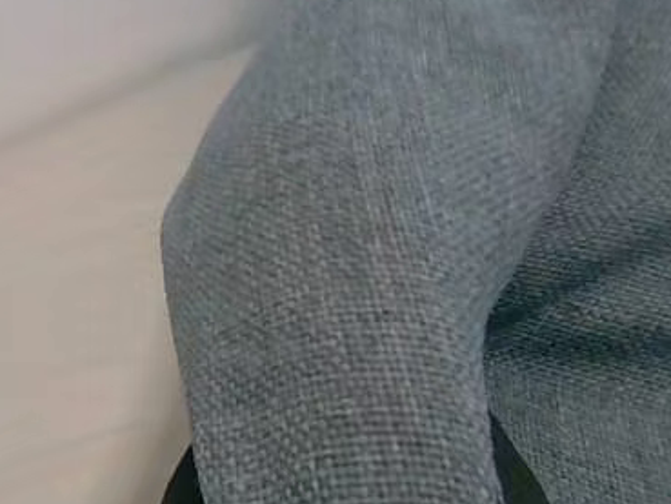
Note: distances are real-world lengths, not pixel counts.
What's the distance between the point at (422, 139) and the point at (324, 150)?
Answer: 12 millimetres.
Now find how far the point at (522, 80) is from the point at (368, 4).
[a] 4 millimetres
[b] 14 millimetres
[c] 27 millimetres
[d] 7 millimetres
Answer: c
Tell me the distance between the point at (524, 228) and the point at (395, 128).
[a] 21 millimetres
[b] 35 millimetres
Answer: a
